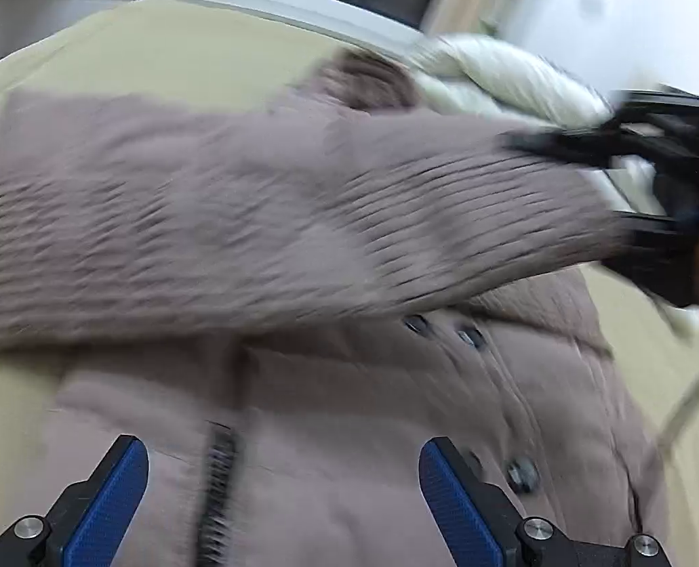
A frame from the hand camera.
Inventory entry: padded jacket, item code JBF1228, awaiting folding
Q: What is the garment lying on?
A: A pale yellow cloth-like surface
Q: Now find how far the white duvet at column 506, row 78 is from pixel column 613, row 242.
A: ~0.85 meters.
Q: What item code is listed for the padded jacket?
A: Item code JBF1228
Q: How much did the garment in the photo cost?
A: The photo doesn't show what the garment cost, so I can't tell.
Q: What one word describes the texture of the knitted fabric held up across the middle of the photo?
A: Ribbed
